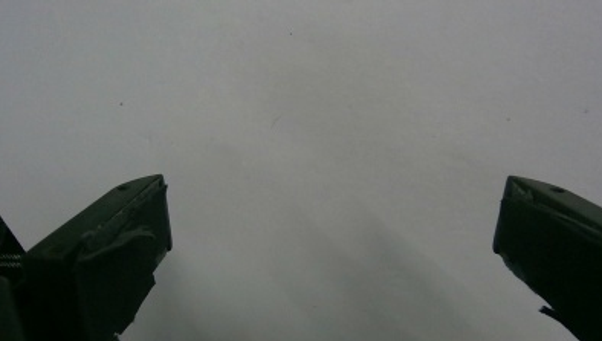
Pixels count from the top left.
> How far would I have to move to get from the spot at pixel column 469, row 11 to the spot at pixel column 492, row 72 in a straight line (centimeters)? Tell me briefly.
Roughly 4.0cm.
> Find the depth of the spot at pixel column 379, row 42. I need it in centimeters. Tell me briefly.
The camera is 17.1cm from the spot at pixel column 379, row 42.
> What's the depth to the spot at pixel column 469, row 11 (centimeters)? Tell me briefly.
That's 17.8cm.
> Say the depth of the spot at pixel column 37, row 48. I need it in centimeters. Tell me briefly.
Approximately 17.1cm.
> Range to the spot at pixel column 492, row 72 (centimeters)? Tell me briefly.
It's 16.4cm away.
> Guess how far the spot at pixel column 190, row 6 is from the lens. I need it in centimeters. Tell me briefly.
It's about 18.1cm away.
